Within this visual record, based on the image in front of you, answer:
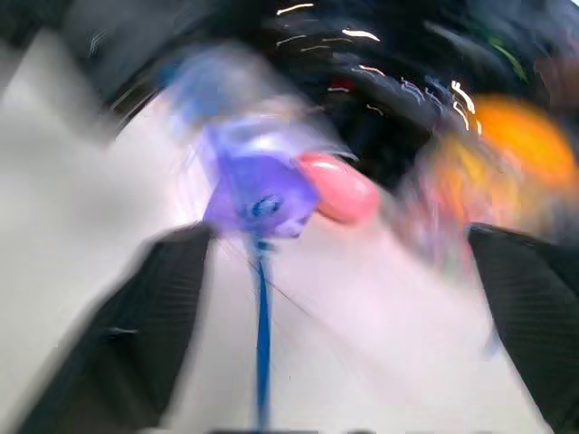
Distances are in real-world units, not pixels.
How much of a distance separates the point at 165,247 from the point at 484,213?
448 mm

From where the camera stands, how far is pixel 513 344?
0.077 meters

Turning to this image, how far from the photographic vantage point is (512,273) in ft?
0.265

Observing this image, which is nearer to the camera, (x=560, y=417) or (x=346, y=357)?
(x=560, y=417)

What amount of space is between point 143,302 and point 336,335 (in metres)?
0.272

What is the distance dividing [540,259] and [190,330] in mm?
78

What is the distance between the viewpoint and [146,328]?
0.065 metres

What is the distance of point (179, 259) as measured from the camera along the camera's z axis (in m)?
0.078

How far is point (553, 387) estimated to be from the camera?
67 mm

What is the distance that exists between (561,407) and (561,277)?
2.4 centimetres

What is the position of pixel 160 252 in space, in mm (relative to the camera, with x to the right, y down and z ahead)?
(-26, 8, 74)

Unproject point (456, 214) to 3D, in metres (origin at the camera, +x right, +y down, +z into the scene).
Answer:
(0.216, -0.002, 0.446)

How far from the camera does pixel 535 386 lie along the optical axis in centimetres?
7.1

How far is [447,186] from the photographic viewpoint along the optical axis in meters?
0.445

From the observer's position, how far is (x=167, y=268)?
0.073m

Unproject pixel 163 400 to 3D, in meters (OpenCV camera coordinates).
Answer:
(-0.024, 0.037, 0.071)

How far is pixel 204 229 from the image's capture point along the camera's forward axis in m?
0.095
